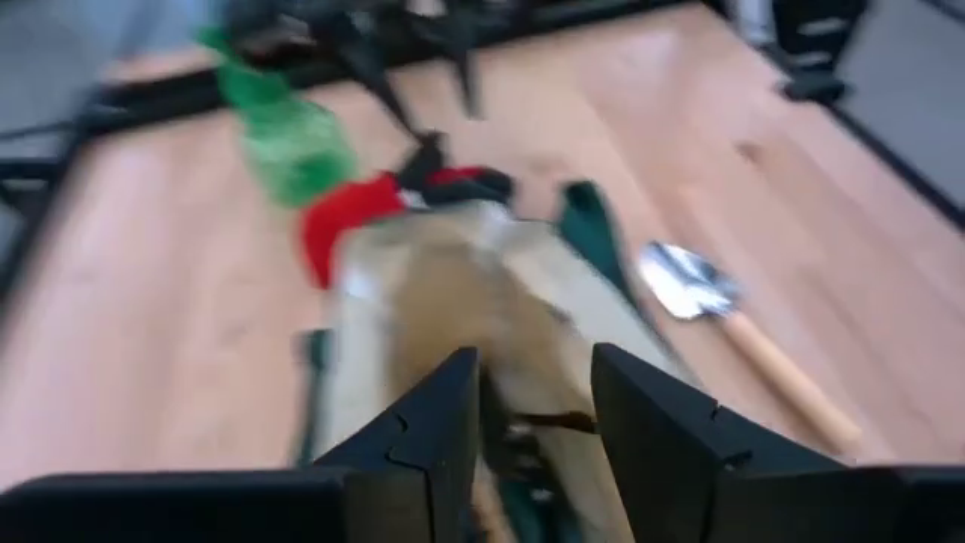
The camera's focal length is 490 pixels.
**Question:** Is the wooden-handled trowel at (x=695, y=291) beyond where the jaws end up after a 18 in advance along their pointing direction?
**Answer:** no

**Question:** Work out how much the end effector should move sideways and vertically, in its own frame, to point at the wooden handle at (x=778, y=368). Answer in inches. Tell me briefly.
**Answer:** Go 6.3 in to the right and 3.6 in down.

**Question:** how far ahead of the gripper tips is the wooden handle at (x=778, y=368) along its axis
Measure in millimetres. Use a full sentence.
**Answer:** The along-axis distance from the fingertips to the wooden handle at (x=778, y=368) works out to 151 mm.

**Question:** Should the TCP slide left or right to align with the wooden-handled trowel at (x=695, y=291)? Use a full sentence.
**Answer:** Compared with the jaws, the wooden-handled trowel at (x=695, y=291) is off to the right.

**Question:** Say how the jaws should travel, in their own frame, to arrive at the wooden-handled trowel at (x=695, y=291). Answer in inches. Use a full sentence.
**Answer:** The gripper should go 5.2 in to the right, 2.7 in down and 8.4 in forward.

